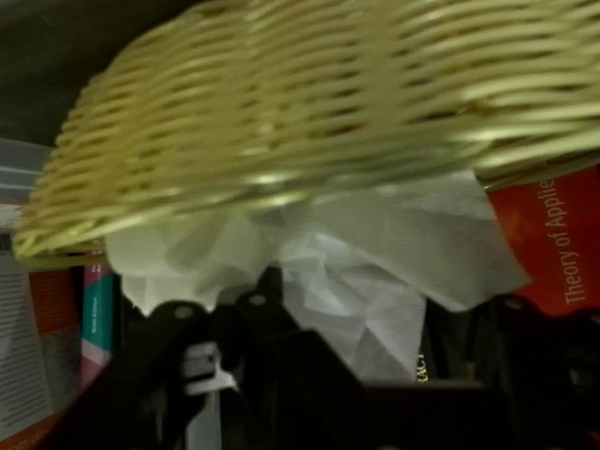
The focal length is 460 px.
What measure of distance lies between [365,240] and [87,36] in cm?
10.7

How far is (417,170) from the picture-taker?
9.0cm

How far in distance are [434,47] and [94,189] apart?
0.278 feet

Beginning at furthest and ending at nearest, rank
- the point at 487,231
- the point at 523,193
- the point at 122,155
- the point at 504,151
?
the point at 523,193
the point at 487,231
the point at 122,155
the point at 504,151

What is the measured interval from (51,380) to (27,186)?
0.182m

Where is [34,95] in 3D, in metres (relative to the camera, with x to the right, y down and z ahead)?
(-0.101, -0.049, 0.169)

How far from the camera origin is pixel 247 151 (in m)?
0.095

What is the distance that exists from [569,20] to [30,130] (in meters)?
0.202

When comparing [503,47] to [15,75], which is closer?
[503,47]

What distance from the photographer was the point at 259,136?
0.314ft

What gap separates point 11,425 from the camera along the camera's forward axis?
27.7 cm

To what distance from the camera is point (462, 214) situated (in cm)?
13.5

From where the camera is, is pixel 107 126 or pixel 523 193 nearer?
pixel 107 126

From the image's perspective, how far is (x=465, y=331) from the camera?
14.3cm

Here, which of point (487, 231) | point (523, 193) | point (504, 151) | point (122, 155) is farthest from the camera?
point (523, 193)

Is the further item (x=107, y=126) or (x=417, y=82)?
(x=107, y=126)

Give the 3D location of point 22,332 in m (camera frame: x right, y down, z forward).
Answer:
(-0.191, 0.074, 0.306)

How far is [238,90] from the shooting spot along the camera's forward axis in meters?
0.105

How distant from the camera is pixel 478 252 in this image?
13.6 cm

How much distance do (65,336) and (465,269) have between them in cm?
32.0

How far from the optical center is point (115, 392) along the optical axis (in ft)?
0.281

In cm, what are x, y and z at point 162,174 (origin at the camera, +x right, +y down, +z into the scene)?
(-3.1, -1.1, 10.1)

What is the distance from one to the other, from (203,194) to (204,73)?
0.113 feet
